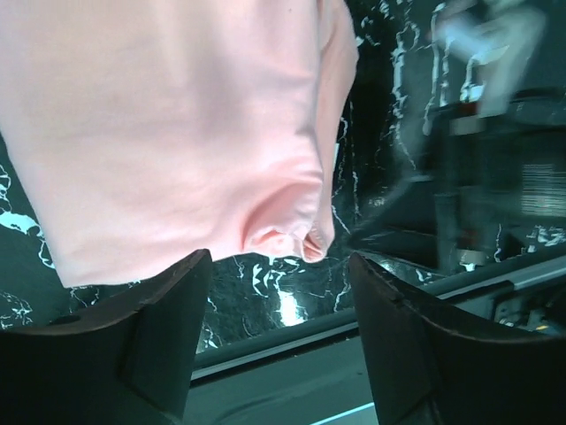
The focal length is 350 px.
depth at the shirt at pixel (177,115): 21.5 centimetres
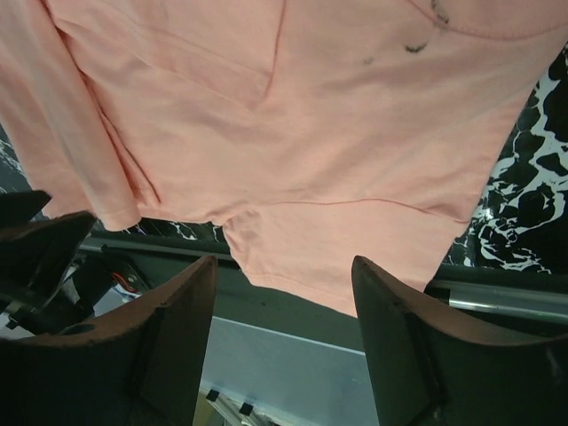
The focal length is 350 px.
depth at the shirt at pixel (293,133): 25.1 centimetres
